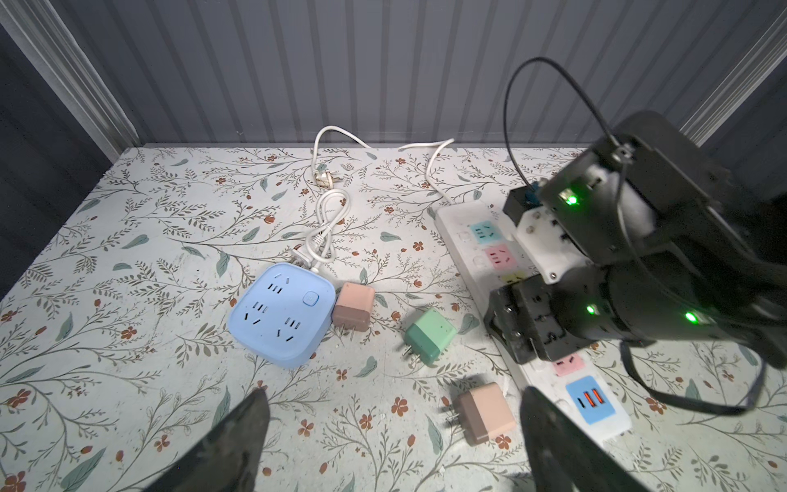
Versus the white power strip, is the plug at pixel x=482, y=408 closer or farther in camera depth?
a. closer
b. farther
a
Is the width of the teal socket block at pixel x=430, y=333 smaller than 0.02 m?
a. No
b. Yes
a
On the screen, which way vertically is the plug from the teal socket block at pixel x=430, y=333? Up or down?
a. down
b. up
a
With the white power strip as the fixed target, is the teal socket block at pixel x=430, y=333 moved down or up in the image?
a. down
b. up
b
